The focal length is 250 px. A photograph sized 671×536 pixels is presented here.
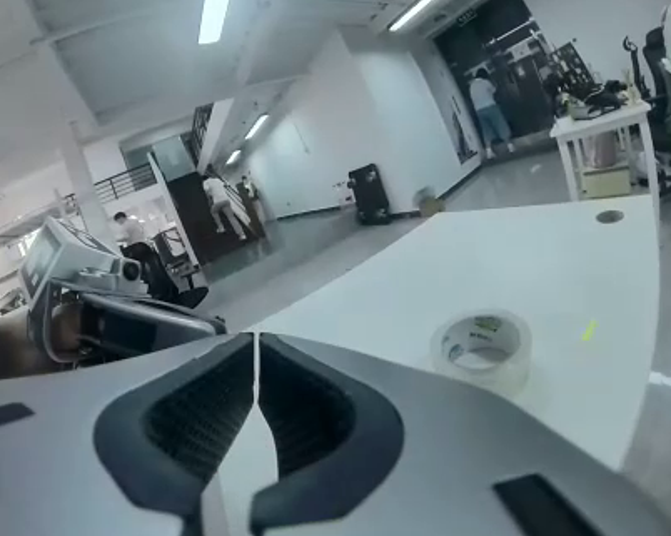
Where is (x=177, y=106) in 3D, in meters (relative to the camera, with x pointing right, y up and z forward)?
(-1.752, 1.843, 2.106)

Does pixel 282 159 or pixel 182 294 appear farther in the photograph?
pixel 282 159

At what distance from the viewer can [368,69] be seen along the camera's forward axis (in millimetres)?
2664

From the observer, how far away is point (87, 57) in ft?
2.878

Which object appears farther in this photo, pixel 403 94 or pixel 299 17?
pixel 403 94

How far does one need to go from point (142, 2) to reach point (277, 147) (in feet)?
11.362

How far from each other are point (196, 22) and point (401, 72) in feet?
9.160

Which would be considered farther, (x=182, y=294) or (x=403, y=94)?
(x=403, y=94)

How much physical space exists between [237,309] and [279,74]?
3211mm

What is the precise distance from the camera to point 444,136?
350.0 cm

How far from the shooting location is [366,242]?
10.770ft

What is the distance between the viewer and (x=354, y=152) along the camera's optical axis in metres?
3.422

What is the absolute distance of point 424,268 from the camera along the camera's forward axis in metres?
0.536

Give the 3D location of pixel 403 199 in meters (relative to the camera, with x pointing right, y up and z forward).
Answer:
(0.925, 0.877, 3.356)

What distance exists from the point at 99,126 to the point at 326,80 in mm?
3046

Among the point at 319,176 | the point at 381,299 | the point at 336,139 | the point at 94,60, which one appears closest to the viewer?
the point at 381,299

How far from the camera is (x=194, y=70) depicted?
75.20 inches

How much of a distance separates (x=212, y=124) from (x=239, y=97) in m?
0.981

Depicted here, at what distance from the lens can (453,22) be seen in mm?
2831

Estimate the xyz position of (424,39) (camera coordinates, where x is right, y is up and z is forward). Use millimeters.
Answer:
(1772, 3612, 3218)

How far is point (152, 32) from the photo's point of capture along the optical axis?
1.087 metres

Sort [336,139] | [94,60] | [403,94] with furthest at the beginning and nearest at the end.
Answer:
1. [336,139]
2. [403,94]
3. [94,60]

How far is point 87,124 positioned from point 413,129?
399.9 cm
